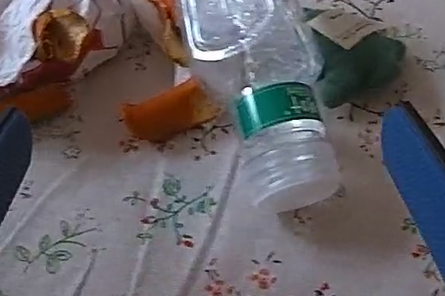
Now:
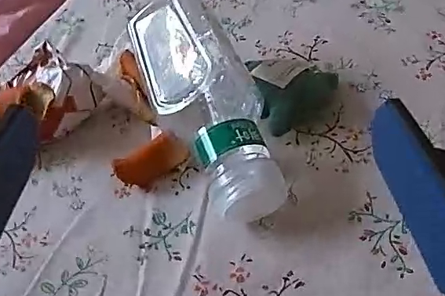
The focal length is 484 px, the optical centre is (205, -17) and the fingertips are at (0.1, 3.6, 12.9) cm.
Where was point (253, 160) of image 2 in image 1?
[306, 140]
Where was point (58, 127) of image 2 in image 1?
[78, 67]
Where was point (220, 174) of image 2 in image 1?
[262, 152]
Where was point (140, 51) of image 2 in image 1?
out of view
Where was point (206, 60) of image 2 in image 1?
[268, 1]
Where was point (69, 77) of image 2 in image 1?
[98, 4]
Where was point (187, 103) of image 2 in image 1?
[234, 52]
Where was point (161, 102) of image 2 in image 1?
[200, 44]
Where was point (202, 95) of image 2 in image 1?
[250, 45]
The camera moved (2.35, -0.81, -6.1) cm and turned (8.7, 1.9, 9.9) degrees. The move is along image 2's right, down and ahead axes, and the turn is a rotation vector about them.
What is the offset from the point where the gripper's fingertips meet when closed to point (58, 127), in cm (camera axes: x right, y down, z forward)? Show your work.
Same point in image 1: (78, 67)
Lens distortion: too large to triangulate
Depth: about 32.6 cm
Right of the camera: about -10.5 cm
Down from the camera: about 10.3 cm
Offset = (right, down, depth) - fingertips = (-10.5, 10.3, 32.6) - (0.1, 3.6, 12.9) = (-10.6, 6.7, 19.7) cm
Would closing now pinch that exact spot? no
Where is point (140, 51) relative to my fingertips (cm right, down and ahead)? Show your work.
Same point in image 1: out of view, so can't triangulate
Depth: about 30.5 cm
Right of the camera = (x - centre x) * depth / focal length = (140 - 205) * 30.5 / 484 = -4.1 cm
Down from the camera = (y - centre y) * depth / focal length = (51 - (-17)) * 30.5 / 484 = 4.3 cm
Offset = (right, down, depth) - fingertips = (-4.1, 4.3, 30.5) - (0.1, 3.6, 12.9) = (-4.2, 0.7, 17.6) cm
Would closing now pinch that exact spot? no
